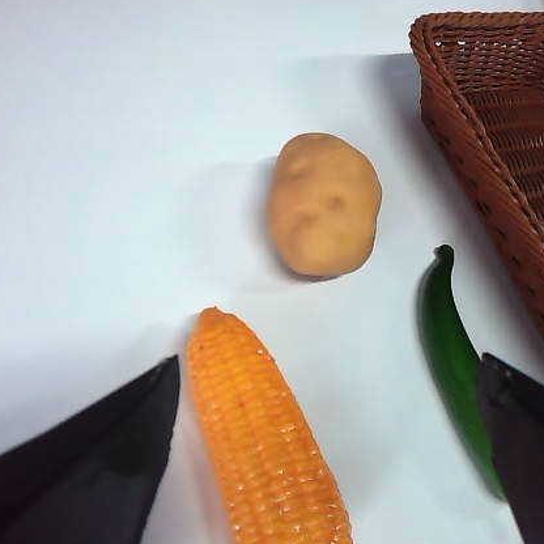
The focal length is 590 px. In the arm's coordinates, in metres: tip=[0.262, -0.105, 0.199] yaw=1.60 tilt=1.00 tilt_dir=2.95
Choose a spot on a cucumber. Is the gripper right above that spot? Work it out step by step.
Cucumber: pixel (457, 365)
Where the gripper would land: (222, 506)
Error right in the image: about 0.125 m
Error up in the image: about 0.083 m
Image right, in the arm's axes = (cos(yaw), sin(yaw)) = (cos(1.60), sin(1.60)) = (-0.029, 1.000)
Image up, in the arm's axes = (-sin(yaw), cos(yaw)) = (-1.000, -0.029)
Move = error right * image right + error up * image up = 0.125 * (-0.029, 1.000) + 0.083 * (-1.000, -0.029) = (-0.087, 0.123) m
Target = tip + move = (0.262, -0.105) + (-0.087, 0.123) = (0.175, 0.018) m
Distance to move = sqrt((-0.087)^2 + 0.123^2) = 0.151 m
Lined up (within 0.02 m)? 0.151 >= 0.02, so no
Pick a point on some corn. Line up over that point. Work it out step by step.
Corn: pixel (268, 443)
Where the gripper would land: (222, 506)
Error right in the image: about 0.014 m
Error up in the image: about 0.021 m
Image right, in the arm's axes = (cos(yaw), sin(yaw)) = (cos(1.60), sin(1.60)) = (-0.029, 1.000)
Image up, in the arm's axes = (-sin(yaw), cos(yaw)) = (-1.000, -0.029)
Move = error right * image right + error up * image up = 0.014 * (-0.029, 1.000) + 0.021 * (-1.000, -0.029) = (-0.021, 0.013) m
Target = tip + move = (0.262, -0.105) + (-0.021, 0.013) = (0.241, -0.092) m
Distance to move = sqrt((-0.021)^2 + 0.013^2) = 0.025 m
Lined up before the move (within 0.02 m)? 0.025 >= 0.02, so no
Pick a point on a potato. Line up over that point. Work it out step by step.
Potato: pixel (322, 203)
Where the gripper would land: (222, 506)
Error right in the image: about 0.033 m
Error up in the image: about 0.143 m
Image right, in the arm's axes = (cos(yaw), sin(yaw)) = (cos(1.60), sin(1.60)) = (-0.029, 1.000)
Image up, in the arm's axes = (-sin(yaw), cos(yaw)) = (-1.000, -0.029)
Move = error right * image right + error up * image up = 0.033 * (-0.029, 1.000) + 0.143 * (-1.000, -0.029) = (-0.144, 0.029) m
Target = tip + move = (0.262, -0.105) + (-0.144, 0.029) = (0.118, -0.076) m
Distance to move = sqrt((-0.144)^2 + 0.029^2) = 0.147 m
Lined up before the move (within 0.02 m)? 0.147 >= 0.02, so no
